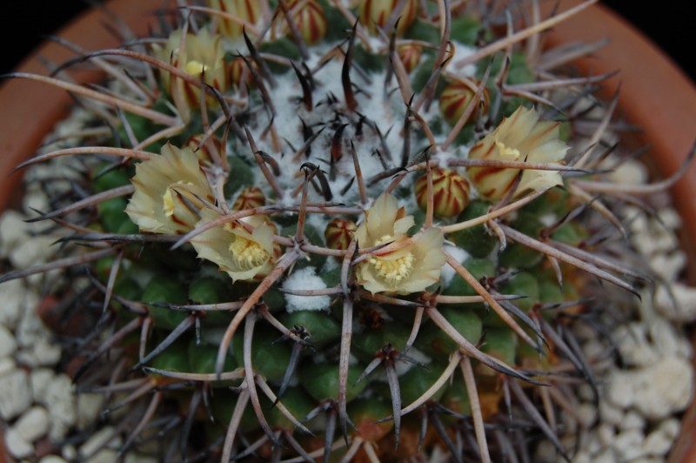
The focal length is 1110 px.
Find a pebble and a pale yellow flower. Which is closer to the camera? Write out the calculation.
Pebble: at (61, 406), depth ≈ 27.7 cm
Pale yellow flower: at (403, 259), depth ≈ 21.3 cm
Comparison: 21.3 < 27.7
Closer: pale yellow flower
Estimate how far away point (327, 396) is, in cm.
22.7
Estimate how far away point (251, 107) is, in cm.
24.3
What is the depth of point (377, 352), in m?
0.224
